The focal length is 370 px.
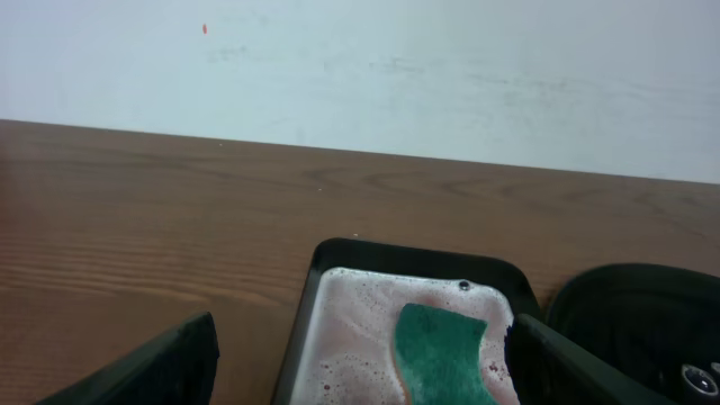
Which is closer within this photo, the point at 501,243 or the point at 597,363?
the point at 597,363

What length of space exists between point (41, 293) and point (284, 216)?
0.224 meters

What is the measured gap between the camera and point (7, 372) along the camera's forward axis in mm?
239

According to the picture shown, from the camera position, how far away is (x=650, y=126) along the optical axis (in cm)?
62.6

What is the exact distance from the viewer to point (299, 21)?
506mm

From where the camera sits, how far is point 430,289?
1.103ft

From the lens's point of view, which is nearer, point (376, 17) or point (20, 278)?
point (20, 278)

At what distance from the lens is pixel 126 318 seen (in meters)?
0.284

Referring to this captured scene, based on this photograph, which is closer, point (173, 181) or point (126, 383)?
point (126, 383)

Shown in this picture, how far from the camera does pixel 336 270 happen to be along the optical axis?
0.343 metres

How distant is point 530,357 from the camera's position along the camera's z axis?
3.28 inches

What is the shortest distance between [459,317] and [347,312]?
0.298 feet

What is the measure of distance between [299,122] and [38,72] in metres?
0.375

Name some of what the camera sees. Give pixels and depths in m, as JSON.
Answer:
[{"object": "green sponge", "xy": [443, 349], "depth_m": 0.256}, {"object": "grey rectangular tray", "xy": [336, 264], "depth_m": 0.346}]

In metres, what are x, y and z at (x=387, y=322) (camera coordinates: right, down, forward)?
(0.019, 0.097, 0.300)

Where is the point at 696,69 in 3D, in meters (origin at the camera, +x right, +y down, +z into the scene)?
(0.533, -0.215, 0.580)

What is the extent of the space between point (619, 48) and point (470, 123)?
246 mm

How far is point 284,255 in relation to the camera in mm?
368
